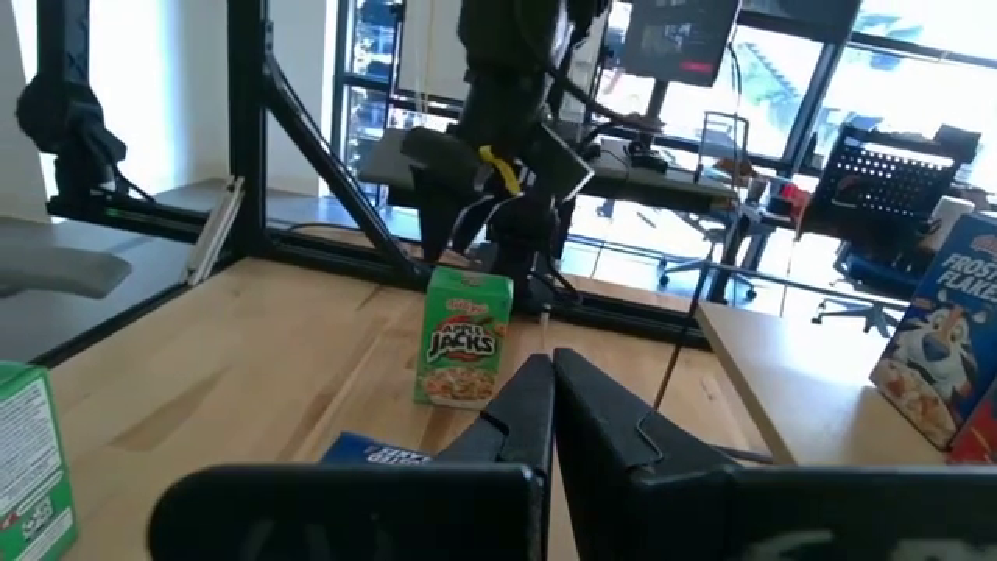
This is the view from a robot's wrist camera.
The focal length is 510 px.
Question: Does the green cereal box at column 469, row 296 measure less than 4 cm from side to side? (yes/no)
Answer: No.

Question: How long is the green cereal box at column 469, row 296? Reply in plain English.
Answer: In the real world, the longest dimension of the green cereal box at column 469, row 296 is about 12.7 cm.

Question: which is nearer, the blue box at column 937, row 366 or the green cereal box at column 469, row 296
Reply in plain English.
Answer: For the blue box at column 937, row 366 versus the green cereal box at column 469, row 296, closer to the camera is the blue box.

